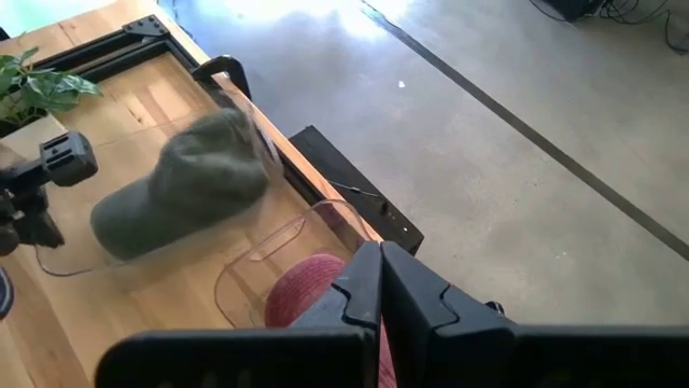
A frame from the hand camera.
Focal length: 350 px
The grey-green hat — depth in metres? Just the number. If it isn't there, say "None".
0.39
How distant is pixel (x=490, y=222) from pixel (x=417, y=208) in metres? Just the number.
0.31
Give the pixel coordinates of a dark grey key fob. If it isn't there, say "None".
None
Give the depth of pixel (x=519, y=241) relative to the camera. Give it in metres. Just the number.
1.43
